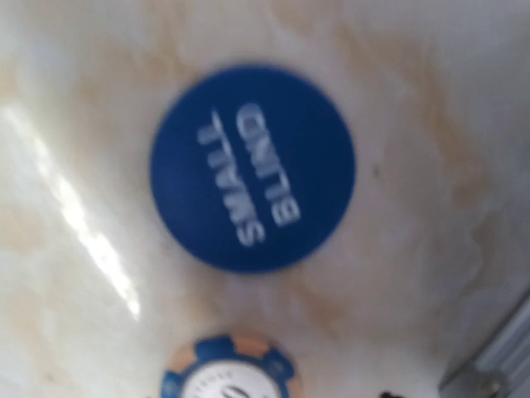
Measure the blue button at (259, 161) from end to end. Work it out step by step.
Real span ≈ 4.9 cm
Edge pixels: (179, 242), (324, 96)
Apparent span = √((324 - 179)² + (242 - 96)²) = 206 px
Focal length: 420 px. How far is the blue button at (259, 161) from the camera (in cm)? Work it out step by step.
Depth = focal length · real span / apparent span = 420 · 4.9 / 206 = 10.0 cm
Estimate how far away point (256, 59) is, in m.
0.096
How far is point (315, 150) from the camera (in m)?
0.099
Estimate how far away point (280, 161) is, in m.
0.098
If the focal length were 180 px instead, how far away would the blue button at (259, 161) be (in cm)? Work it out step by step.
Depth = focal length · real span / apparent span = 180 · 4.9 / 206 = 4.3 cm
